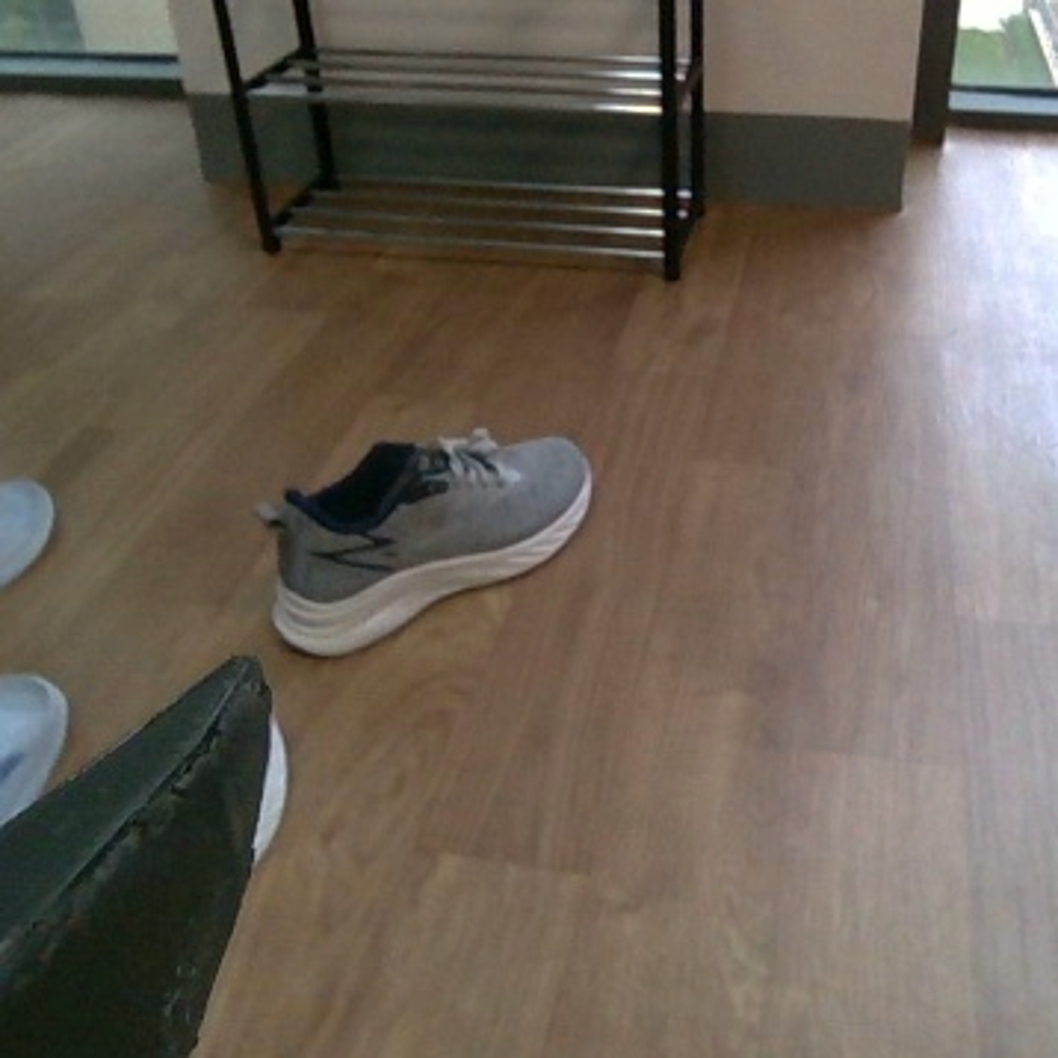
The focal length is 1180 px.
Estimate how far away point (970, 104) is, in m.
1.82
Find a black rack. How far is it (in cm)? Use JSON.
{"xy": [619, 217], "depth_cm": 149.6}
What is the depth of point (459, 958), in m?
0.63
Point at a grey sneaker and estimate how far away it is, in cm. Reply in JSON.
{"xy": [441, 518], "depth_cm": 83.3}
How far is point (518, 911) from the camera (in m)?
0.65
